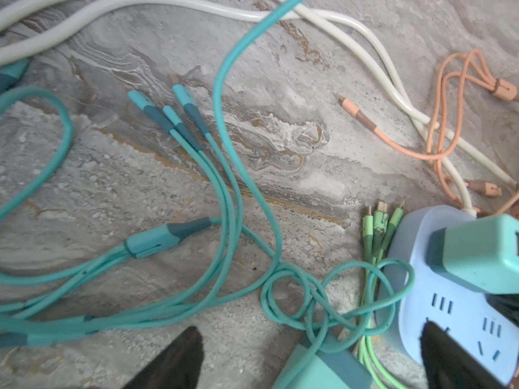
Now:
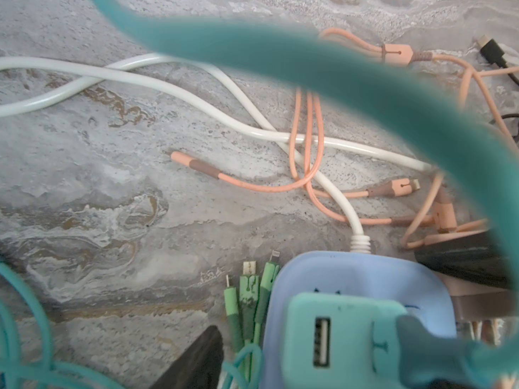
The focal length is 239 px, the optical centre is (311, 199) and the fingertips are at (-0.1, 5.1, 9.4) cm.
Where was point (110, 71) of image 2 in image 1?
[315, 15]
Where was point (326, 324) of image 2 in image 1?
out of view
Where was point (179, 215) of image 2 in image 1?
[336, 148]
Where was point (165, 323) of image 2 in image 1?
[315, 226]
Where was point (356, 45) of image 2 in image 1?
[482, 70]
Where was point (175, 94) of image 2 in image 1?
[359, 53]
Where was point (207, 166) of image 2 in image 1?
[366, 119]
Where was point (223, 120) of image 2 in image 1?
[389, 87]
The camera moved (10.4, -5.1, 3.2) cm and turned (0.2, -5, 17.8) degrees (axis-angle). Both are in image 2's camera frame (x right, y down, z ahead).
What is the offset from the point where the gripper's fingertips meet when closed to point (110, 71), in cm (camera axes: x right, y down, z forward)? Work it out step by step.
In image 1: (315, 15)
Lens distortion: small
Corrected for the turn = (315, 15) rotated by (-0.2, 5, -17.8) degrees = (280, 22)
Parallax in x = 280 − 110 = 170 px
Pixels from centre = 280 − 311 = -31 px
Depth = (focal length × move right − pixels from centre × move ahead) / parallax = (239 × 10.4 − (-31) × 3.2) / 170 = (2485.6 − (-99.2)) / 170 = 2584.8 / 170 = 15.2 cm
Right of the camera ≈ -12.8 cm
Down from the camera ≈ -7.7 cm
Offset = (right, down, depth) − fingertips = (-12.8, -7.7, 15.2) − (-0.1, 5.1, 9.4) = (-12.7, -12.8, 5.8) cm
Between the fingers? no
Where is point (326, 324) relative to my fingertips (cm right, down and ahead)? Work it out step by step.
In image 1: out of view, so can't triangulate
Depth ≈ 7.2 cm
Right of the camera ≈ 0.5 cm
Down from the camera ≈ 3.5 cm
Offset = (right, down, depth) − fingertips = (0.5, 3.5, 7.2) − (-0.1, 5.1, 9.4) = (0.6, -1.6, -2.2) cm
Between the fingers? no
